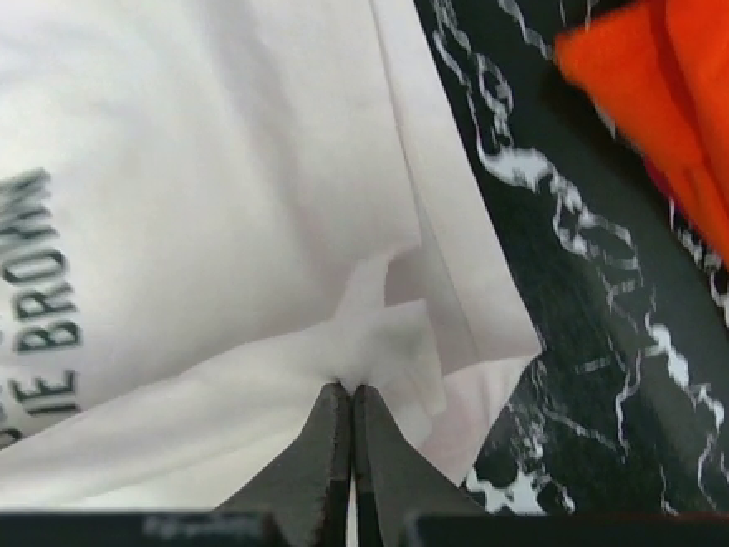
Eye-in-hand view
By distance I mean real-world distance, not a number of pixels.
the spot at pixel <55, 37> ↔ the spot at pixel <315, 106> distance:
12.6 cm
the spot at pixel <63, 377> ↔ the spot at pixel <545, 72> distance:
26.0 cm
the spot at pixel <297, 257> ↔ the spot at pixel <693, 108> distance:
17.3 cm
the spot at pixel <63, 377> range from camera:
29.7 cm
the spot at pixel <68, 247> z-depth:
30.1 cm
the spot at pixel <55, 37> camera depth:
30.6 cm
